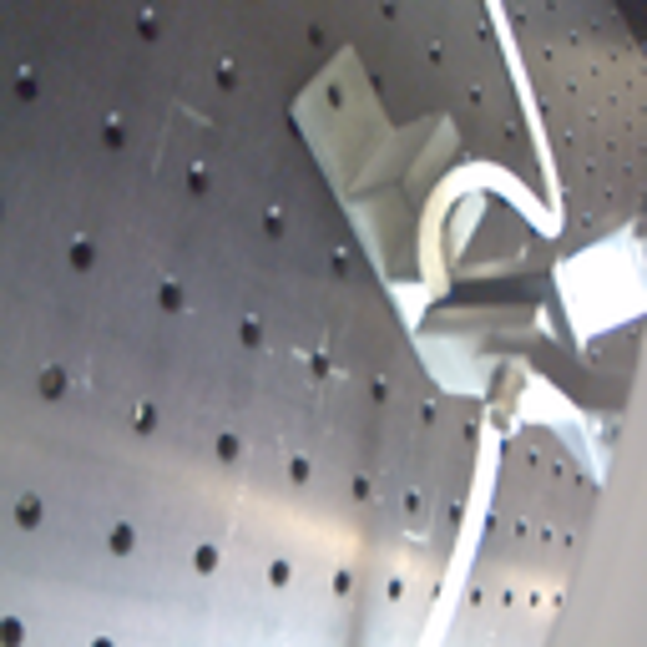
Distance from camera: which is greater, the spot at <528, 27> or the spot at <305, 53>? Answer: Between the spot at <305, 53> and the spot at <528, 27>, the one that lies farther from the camera is the spot at <528, 27>.
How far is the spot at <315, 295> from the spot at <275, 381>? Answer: The 3D distance between the spot at <315, 295> and the spot at <275, 381> comes to 2.3 cm.
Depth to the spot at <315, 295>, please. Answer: The distance between the camera and the spot at <315, 295> comes out to 16.0 cm.
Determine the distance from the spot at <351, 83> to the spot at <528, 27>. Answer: The real-world distance between the spot at <351, 83> and the spot at <528, 27> is approximately 12.2 cm.
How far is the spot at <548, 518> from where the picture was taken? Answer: The spot at <548, 518> lies at roughly 24.1 cm from the camera.
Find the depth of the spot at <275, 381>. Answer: From where the picture was taken, the spot at <275, 381> is about 15.3 cm away.
